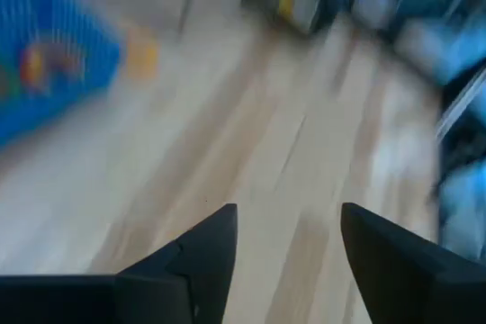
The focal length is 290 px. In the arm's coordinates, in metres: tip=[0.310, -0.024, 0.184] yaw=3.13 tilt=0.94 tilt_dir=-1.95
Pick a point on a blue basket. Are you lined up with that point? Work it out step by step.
Blue basket: at (13, 21)
Where the gripper would land if it went straight down: (183, 279)
Gap right in the image ≈ -0.193 m
Gap up in the image ≈ 0.214 m
Image right, in the arm's axes = (cos(yaw), sin(yaw)) = (cos(3.13), sin(3.13)) = (-1.000, 0.012)
Image up, in the arm's axes = (-sin(yaw), cos(yaw)) = (-0.012, -1.000)
Move = gap right × image right + gap up × image up = -0.193 × (-1.000, 0.012) + 0.214 × (-0.012, -1.000) = (0.190, -0.216) m
Goal = tip + move = (0.310, -0.024) + (0.190, -0.216) = (0.500, -0.240) m
Distance to move = √(0.190² + (-0.216)²) = 0.288 m
Lined up (within 0.02 m)? 0.288 ≥ 0.02, so no
